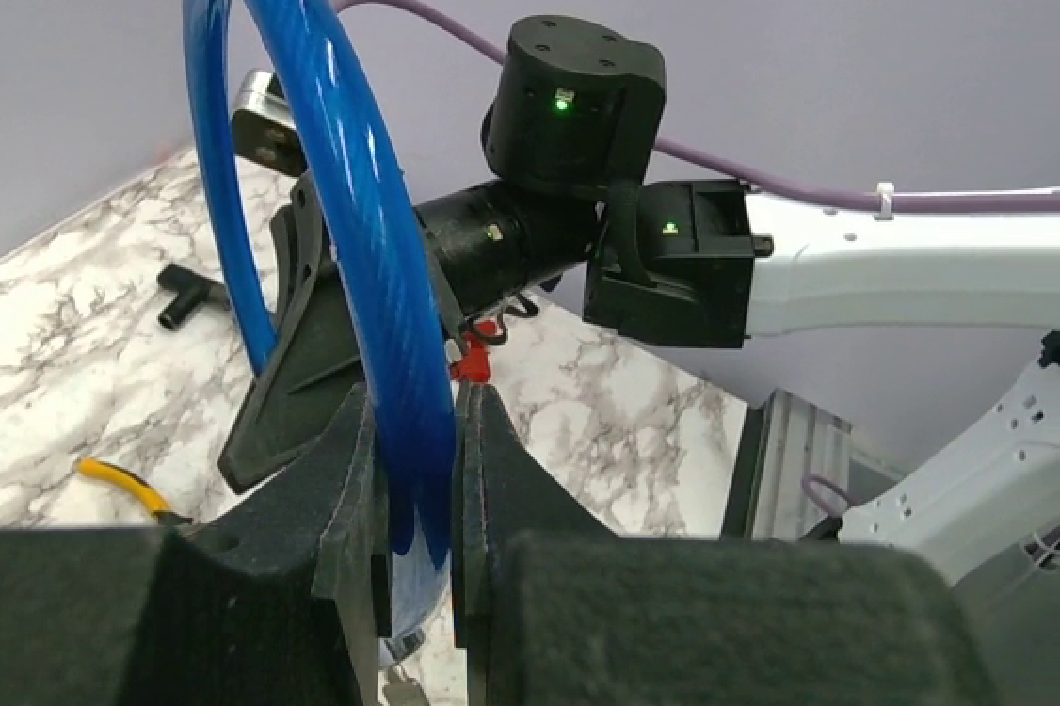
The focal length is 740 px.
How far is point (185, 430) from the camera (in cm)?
61.5
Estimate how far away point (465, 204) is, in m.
0.331
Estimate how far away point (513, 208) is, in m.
0.335
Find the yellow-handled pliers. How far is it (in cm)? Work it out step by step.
Pixel: (100, 469)
Edges: (86, 460), (188, 524)
Size in the image = √((188 − 86)² + (524 − 460)²) = 120 px
Real size ≈ 9.5 cm
Distance from the camera = focal length × real size / size in the image = 740 × 9.5 / 120 = 58.6 cm
